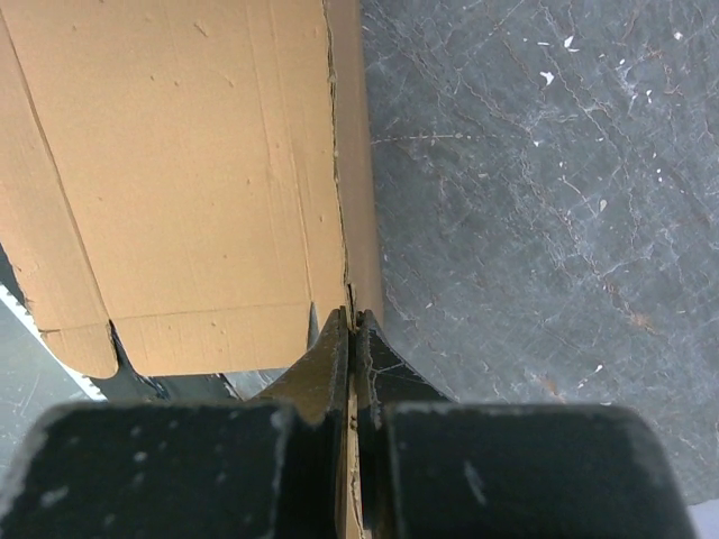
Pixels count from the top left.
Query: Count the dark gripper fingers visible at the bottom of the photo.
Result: There are two dark gripper fingers.
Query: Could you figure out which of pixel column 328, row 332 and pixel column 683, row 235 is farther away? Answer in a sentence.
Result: Depth comparison of pixel column 328, row 332 and pixel column 683, row 235: the farther is pixel column 683, row 235.
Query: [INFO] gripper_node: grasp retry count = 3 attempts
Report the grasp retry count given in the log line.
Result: The grasp retry count is 3 attempts.
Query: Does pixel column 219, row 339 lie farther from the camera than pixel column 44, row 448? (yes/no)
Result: yes
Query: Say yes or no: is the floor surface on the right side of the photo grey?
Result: Yes, it is grey.
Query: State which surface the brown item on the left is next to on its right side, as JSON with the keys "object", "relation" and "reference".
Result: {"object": "brown cardboard", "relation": "next to", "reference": "grey speckled surface"}
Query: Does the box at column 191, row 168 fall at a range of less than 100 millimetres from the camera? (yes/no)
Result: no
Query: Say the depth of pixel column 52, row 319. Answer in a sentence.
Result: In camera coordinates, pixel column 52, row 319 has a depth of 379 millimetres.
